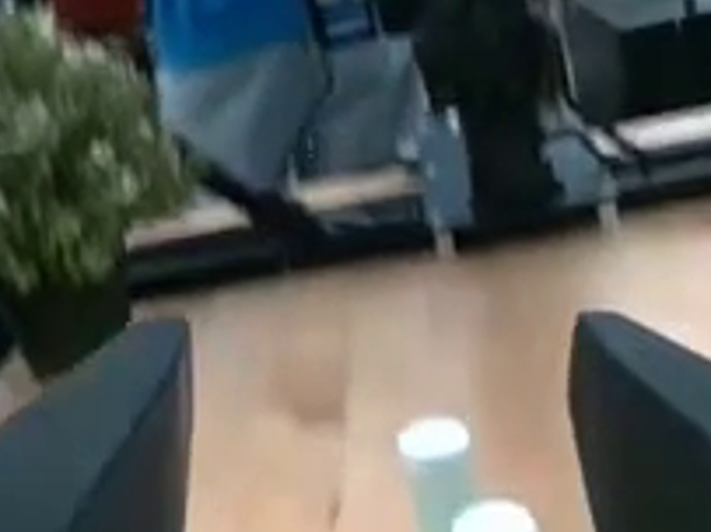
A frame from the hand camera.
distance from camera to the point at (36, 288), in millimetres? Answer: 641 millimetres.
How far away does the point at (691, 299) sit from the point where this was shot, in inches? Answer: 24.9 inches.
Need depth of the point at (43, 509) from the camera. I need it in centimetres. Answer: 6.7 centimetres.
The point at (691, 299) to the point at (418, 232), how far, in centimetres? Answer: 19.5 centimetres.
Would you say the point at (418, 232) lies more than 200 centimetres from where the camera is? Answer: No.
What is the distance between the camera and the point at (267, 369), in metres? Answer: 0.658 metres.
